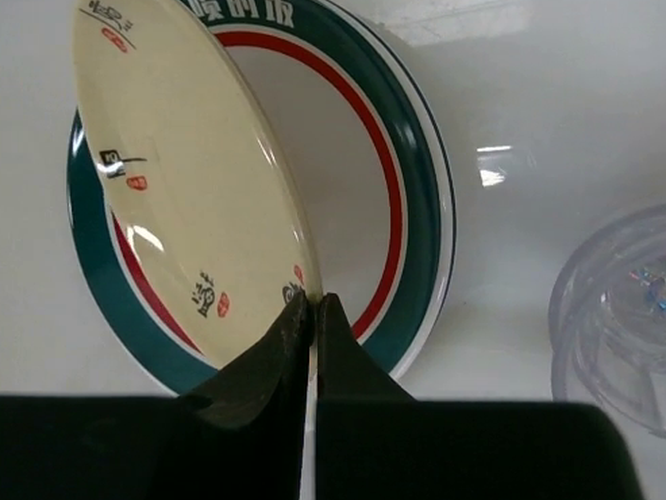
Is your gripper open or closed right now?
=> My gripper is closed, with its fingertips together at the edge of the cream dish.
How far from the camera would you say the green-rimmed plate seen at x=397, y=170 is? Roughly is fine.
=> 200 mm
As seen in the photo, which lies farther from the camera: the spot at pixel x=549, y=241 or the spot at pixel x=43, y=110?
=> the spot at pixel x=43, y=110
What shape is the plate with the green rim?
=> Round, like a circle.
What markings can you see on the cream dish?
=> It has small black characters with little red marks beside them.
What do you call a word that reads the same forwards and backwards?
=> A word that reads the same in both directions is called a palindrome.
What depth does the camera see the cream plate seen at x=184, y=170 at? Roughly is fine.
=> 210 mm
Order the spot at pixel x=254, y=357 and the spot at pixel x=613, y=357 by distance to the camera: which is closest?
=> the spot at pixel x=254, y=357
